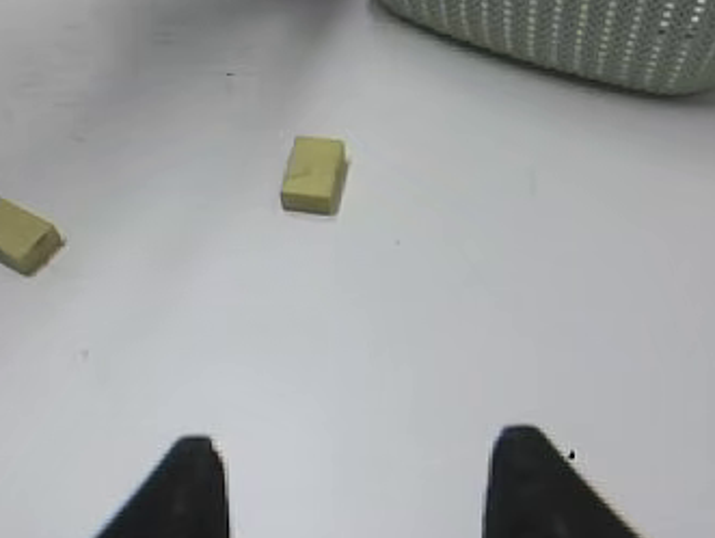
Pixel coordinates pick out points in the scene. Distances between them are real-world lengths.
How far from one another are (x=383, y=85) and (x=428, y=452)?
18.0 cm

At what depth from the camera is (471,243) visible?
1.348 feet

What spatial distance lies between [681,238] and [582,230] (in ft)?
0.123

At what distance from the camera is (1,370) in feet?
1.265

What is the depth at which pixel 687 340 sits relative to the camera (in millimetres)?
380

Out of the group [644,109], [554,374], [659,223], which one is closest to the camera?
[554,374]

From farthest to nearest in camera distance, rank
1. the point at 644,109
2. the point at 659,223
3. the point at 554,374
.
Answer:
1. the point at 644,109
2. the point at 659,223
3. the point at 554,374

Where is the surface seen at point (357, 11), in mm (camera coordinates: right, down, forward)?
(0, -119, 497)

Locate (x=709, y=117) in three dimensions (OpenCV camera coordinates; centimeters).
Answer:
(14.8, -6.3, 44.6)

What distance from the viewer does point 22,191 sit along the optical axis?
0.437 meters

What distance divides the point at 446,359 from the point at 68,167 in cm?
18.1

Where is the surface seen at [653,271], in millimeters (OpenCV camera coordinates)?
(112, 1, 399)

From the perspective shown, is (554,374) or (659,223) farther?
(659,223)

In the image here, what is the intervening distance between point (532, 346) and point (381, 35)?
17.9 centimetres

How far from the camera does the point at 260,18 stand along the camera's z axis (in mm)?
496

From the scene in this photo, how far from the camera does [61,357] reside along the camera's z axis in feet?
1.272

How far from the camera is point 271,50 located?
0.482 metres

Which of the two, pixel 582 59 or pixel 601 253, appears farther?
pixel 582 59

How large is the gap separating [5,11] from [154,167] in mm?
129

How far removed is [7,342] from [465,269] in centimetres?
17.3

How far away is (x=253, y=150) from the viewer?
44.6 centimetres

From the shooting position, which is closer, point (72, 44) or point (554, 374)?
point (554, 374)

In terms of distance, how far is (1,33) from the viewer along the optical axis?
496 millimetres
